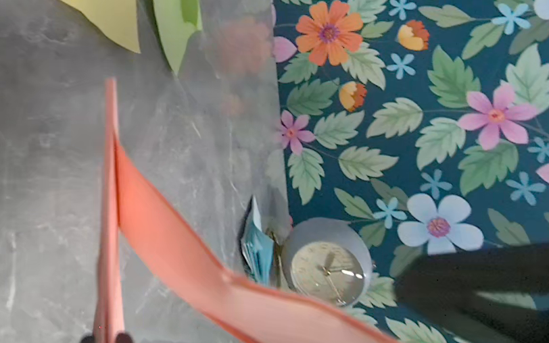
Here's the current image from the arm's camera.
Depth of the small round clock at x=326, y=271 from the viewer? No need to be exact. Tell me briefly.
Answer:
Maybe 55 centimetres.
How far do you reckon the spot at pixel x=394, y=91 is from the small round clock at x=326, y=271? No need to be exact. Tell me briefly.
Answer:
28 centimetres
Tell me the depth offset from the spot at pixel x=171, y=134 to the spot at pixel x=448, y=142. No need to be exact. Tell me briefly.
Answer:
The spot at pixel x=448, y=142 is 40 centimetres farther back.
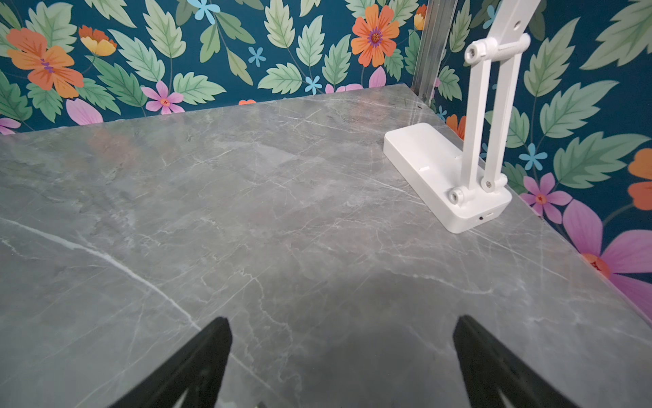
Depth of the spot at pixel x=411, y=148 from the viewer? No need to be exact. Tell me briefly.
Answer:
Maybe 27 centimetres.
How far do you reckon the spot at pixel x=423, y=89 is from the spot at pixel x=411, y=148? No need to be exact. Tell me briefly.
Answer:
24 centimetres
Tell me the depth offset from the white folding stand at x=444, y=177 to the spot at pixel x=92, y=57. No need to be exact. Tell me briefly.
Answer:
The spot at pixel x=92, y=57 is 9 centimetres farther back.
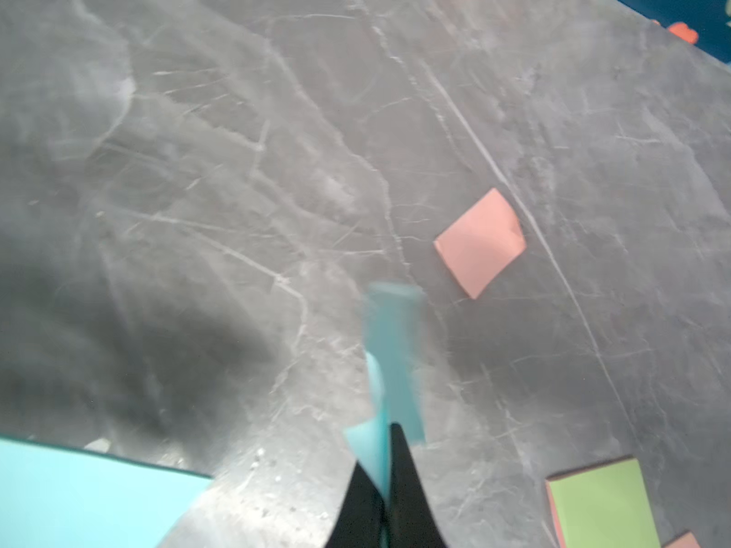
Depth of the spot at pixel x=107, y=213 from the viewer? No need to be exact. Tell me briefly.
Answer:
Maybe 21 centimetres.
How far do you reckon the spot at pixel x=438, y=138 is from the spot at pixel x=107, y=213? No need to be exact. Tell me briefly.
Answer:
25 centimetres
